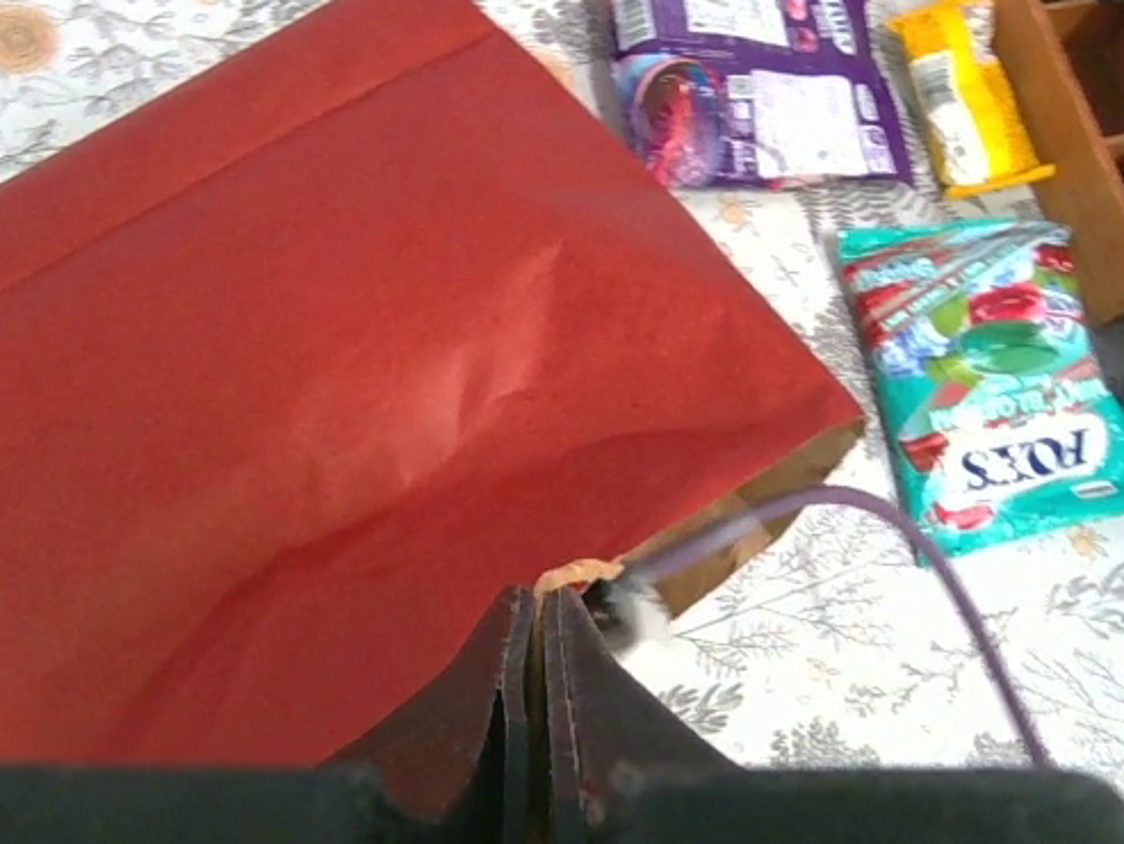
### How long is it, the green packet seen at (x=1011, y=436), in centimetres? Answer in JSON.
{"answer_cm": 17}

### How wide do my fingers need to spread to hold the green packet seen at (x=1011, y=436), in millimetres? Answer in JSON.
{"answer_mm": 114}

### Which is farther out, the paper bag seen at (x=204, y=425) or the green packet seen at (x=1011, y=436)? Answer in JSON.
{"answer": "green packet"}

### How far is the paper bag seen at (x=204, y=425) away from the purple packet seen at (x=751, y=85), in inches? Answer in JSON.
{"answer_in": 14}

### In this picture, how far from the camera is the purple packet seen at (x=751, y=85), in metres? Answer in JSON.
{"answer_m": 0.47}

